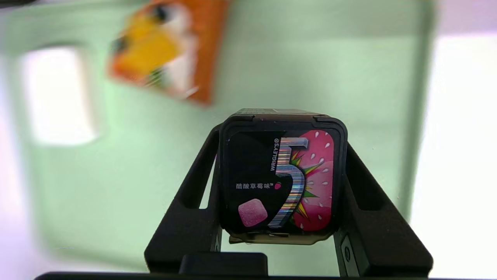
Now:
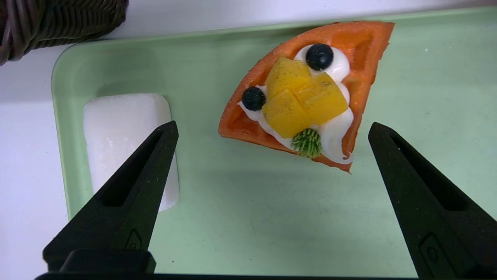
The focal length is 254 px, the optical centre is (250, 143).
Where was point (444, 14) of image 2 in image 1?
out of view
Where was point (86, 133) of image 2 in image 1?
[32, 76]
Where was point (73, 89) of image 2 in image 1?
[29, 45]
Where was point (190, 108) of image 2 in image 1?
hidden
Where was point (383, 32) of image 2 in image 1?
out of view
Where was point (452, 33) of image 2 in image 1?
out of view
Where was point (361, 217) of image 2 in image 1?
hidden
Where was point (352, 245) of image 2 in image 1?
hidden
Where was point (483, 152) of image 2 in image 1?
[330, 95]
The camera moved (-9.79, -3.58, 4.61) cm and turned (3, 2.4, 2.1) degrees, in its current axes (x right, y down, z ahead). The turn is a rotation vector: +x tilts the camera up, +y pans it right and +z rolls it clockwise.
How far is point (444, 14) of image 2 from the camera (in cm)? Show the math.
Same point in image 1: out of view, so can't triangulate
Estimated depth ≈ 15.0 cm
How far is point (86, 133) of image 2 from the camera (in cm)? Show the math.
Same point in image 1: (32, 76)
Lens distortion: small
With the camera's turn undone = (32, 76) rotated by (-3, -2.4, -2.1) degrees = (13, 96)
Shift in x = 13 - 86 = -73 px
Pixels from centre = 13 - 250 = -237 px
Depth = (focal length × move right - pixels from centre × move ahead) / shift = (254 × (-9.79) - (-237) × 4.61) / (-73) = (-2486.66 - (-1092.57)) / (-73) = -1394.09 / (-73) = 19.1 cm
